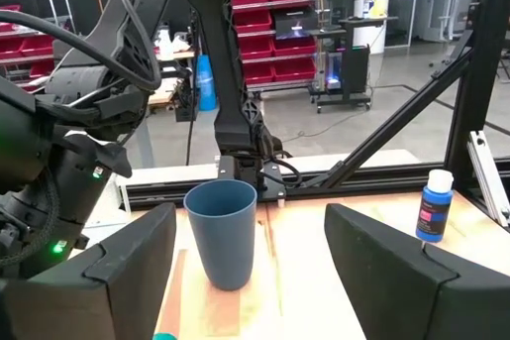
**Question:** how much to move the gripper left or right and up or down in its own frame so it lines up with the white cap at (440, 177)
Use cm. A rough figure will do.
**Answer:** The in-plane displacement from the gripper axis to the white cap at (440, 177) amounts to 27 cm to the right and 10 cm down.

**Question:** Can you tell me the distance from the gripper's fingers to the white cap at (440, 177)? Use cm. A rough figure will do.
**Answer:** The white cap at (440, 177) sits 41 cm from the gripper's fingertips.

